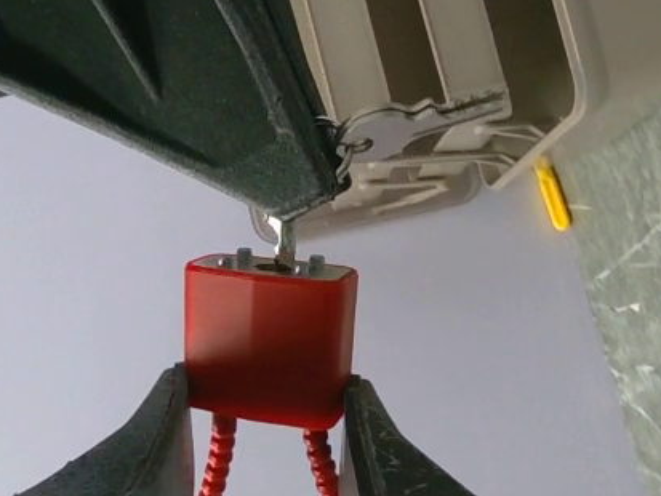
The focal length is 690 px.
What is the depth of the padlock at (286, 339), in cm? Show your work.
Physical size ~ 3.3 cm
Endpoints: (184, 332), (352, 345)
Size in the image = sqrt((352 - 184)**2 + (345 - 332)**2) = 169 px
Distance from the camera = focal length * physical size / size in the image = 690 * 3.3 / 169 = 13.5 cm
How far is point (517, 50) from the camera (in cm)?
49.7
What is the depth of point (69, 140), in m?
0.720
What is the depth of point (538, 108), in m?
0.499
